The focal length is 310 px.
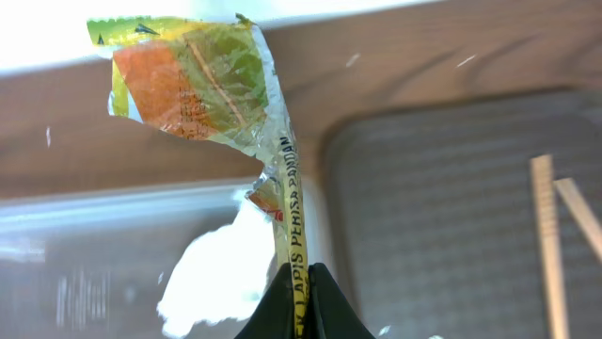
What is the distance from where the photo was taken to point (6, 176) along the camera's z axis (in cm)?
27.6

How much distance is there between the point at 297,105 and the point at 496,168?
196mm

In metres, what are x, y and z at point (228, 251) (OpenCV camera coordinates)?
(-0.065, 0.070, 0.263)

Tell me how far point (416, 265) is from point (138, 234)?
24.3 cm

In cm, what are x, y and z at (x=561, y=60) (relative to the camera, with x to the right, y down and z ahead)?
(26.5, -11.2, 31.1)

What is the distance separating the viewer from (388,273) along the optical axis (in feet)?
0.860

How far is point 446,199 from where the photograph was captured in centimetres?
27.7

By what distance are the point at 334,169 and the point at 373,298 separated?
0.116 m

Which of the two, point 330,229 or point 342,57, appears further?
point 342,57

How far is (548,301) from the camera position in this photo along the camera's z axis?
0.849 feet

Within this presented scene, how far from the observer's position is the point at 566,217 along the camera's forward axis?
10.83 inches

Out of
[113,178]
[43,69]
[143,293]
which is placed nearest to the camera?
[143,293]

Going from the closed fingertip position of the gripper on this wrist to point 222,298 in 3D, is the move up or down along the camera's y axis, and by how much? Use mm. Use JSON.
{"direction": "down", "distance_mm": 74}

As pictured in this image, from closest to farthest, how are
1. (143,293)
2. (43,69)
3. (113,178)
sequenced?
(143,293), (113,178), (43,69)

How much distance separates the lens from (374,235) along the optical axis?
26.9cm

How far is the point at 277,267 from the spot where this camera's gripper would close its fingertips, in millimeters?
175

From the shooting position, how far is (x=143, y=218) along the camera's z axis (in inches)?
10.55

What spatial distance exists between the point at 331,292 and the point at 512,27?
372 mm

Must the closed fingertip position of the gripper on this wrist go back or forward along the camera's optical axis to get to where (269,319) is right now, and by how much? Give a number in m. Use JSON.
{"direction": "back", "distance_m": 0.034}

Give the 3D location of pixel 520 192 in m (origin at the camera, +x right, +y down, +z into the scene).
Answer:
(0.201, 0.021, 0.280)

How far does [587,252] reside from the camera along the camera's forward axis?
0.881 feet

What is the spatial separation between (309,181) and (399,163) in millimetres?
85

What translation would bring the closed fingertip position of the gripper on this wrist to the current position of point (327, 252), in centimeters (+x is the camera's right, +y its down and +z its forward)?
(2.2, 3.8, 17.0)

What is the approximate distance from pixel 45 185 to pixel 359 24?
34.0 centimetres

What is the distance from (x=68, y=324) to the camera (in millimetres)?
248

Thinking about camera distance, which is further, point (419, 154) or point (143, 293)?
point (419, 154)

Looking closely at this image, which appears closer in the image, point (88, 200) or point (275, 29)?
point (88, 200)
